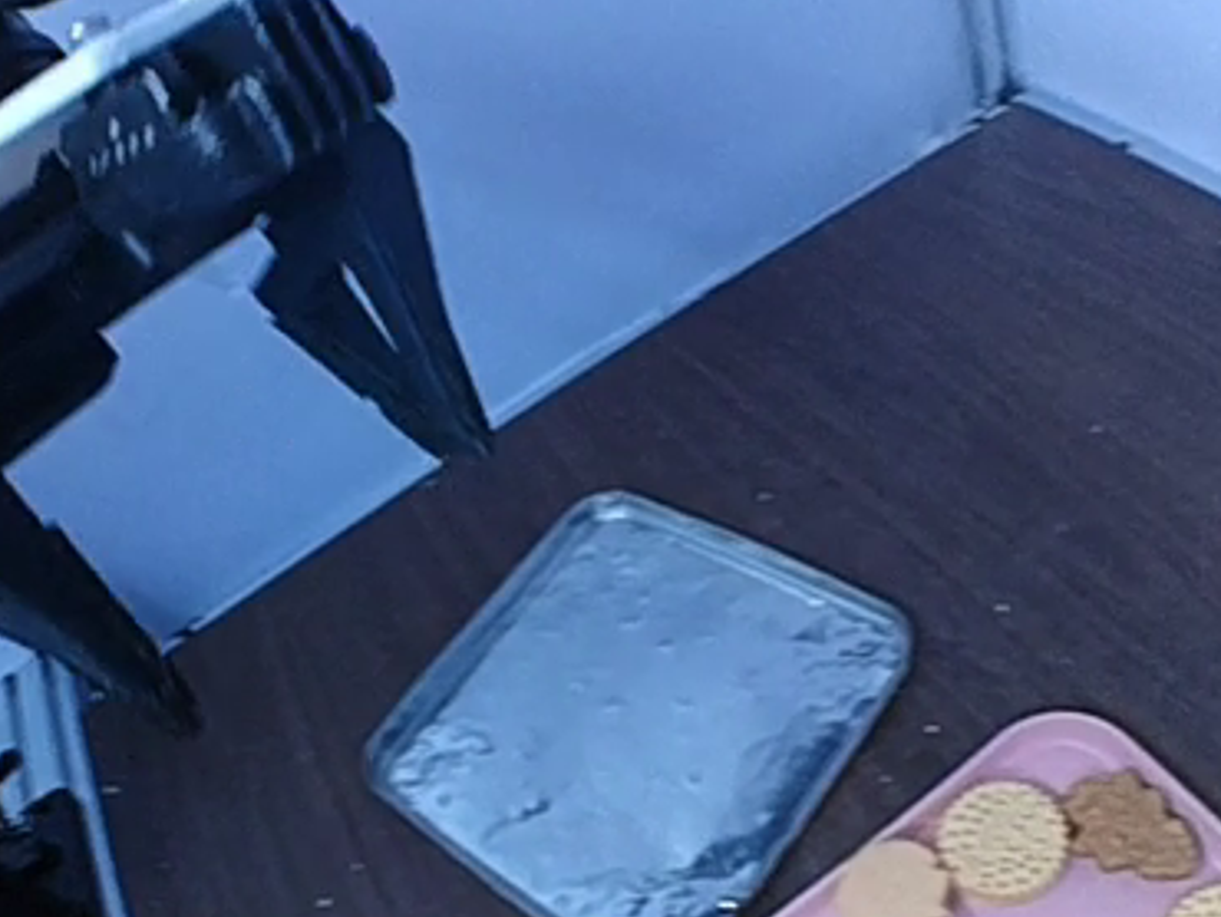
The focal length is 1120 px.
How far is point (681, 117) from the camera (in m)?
0.625
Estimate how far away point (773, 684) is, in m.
0.458
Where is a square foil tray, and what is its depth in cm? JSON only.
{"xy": [618, 743], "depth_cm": 46.6}
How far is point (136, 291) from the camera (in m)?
0.212
